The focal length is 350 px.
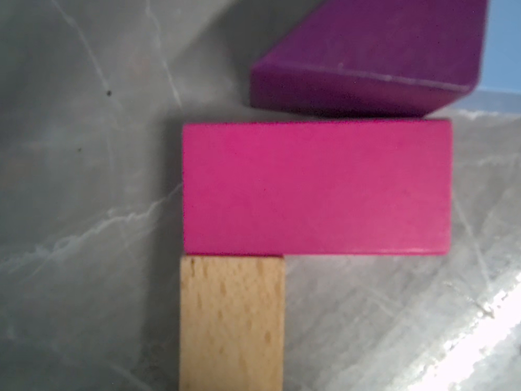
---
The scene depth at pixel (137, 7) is 0.09 metres.
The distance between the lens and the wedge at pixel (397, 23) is 0.07 metres.
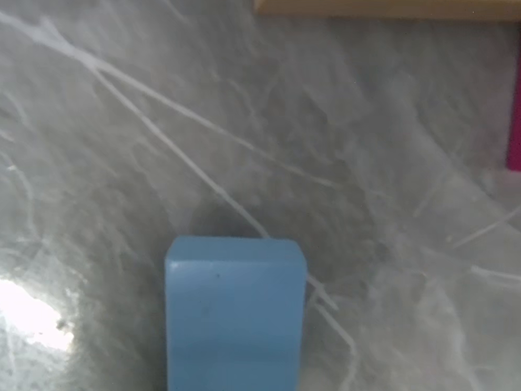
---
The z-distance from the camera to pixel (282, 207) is 0.09 metres.
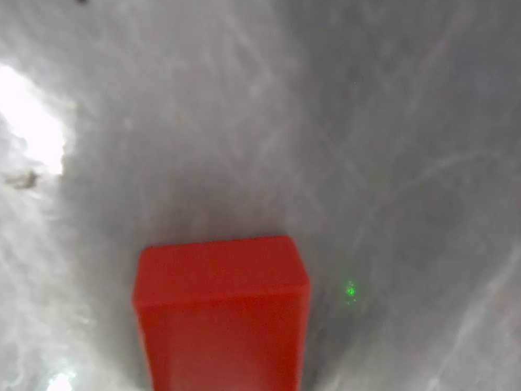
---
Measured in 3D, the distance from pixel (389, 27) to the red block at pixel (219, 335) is 0.06 metres.
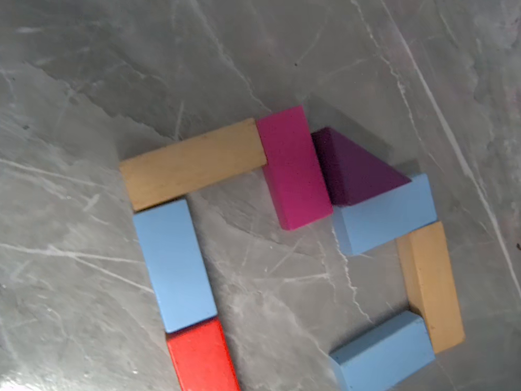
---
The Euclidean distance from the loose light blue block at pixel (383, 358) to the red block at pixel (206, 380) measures 0.11 metres.
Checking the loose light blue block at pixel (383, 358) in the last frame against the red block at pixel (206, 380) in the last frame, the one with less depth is the red block.
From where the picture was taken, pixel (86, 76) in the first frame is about 0.09 metres away.
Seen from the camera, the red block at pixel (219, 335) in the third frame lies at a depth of 0.06 metres.
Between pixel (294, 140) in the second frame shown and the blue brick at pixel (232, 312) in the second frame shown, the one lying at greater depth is pixel (294, 140) in the second frame shown.
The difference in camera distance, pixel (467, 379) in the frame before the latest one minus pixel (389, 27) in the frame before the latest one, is 0.05 metres.
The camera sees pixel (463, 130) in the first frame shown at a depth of 0.09 metres.
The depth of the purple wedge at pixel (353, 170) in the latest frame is 0.20 metres.
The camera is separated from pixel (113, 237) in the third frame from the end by 0.09 metres.
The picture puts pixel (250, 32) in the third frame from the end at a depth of 0.09 metres.
